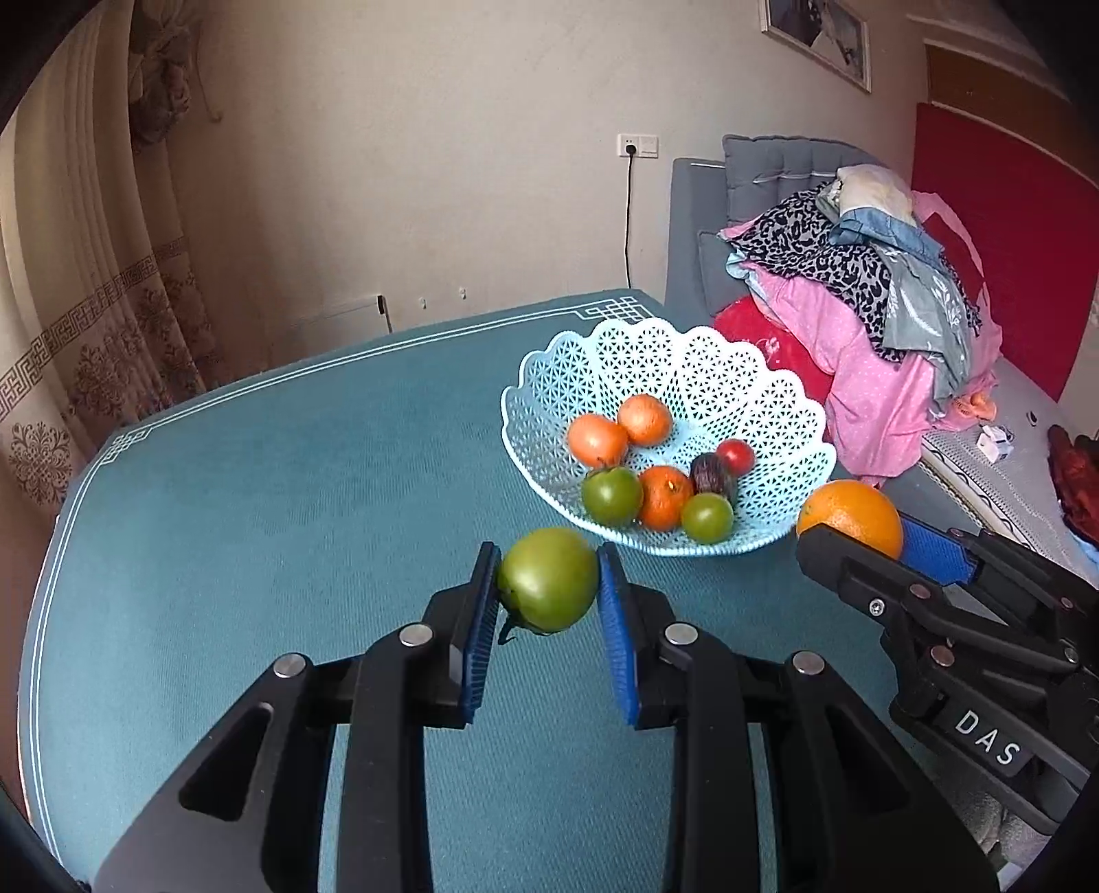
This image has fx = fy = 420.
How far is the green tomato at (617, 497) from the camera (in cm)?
23.4
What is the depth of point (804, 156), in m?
1.213
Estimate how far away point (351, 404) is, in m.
0.368
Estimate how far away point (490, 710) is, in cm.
18.1
